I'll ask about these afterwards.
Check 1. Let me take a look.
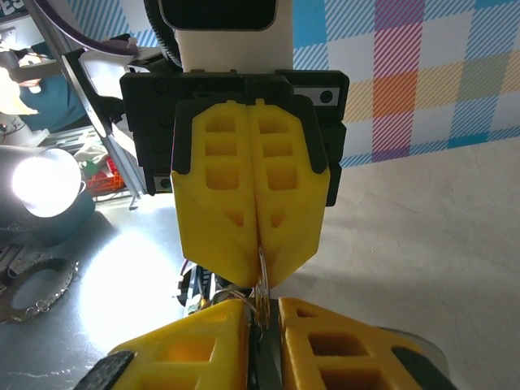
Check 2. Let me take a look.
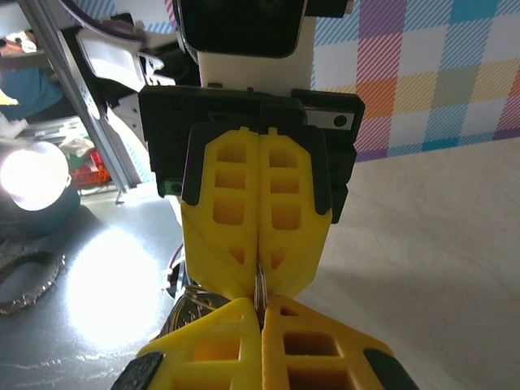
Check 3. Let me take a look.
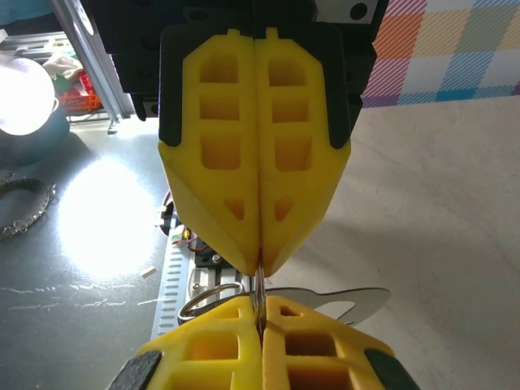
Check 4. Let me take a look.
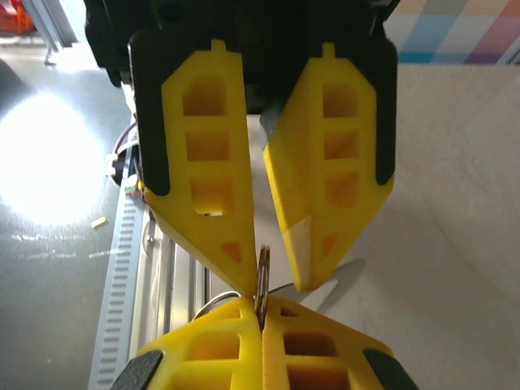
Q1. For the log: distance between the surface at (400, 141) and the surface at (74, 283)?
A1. Roughly 56.7 centimetres.

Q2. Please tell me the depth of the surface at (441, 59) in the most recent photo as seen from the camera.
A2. Roughly 75.3 centimetres.

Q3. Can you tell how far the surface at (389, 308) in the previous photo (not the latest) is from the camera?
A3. Roughly 41.2 centimetres.

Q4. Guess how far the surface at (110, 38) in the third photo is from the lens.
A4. Roughly 10.7 centimetres.

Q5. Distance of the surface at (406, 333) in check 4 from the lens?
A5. Roughly 41.4 centimetres.

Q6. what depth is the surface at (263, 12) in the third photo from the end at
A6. Roughly 11.3 centimetres.

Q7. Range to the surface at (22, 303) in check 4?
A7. Roughly 39.7 centimetres.

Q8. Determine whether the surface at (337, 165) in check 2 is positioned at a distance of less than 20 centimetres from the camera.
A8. Yes.

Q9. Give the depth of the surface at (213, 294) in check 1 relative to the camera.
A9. Roughly 50.1 centimetres.

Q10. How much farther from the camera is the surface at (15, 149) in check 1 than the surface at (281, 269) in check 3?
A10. 8.4 centimetres.

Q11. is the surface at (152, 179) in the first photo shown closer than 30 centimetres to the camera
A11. Yes.

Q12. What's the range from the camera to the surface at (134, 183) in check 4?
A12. Roughly 49.1 centimetres.

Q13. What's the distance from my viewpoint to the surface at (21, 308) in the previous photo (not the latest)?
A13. Roughly 45.0 centimetres.

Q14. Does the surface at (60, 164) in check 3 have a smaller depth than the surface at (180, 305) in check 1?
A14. No.

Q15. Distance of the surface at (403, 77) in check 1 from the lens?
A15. Roughly 63.2 centimetres.

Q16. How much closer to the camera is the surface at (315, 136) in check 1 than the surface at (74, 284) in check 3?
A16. 36.0 centimetres.

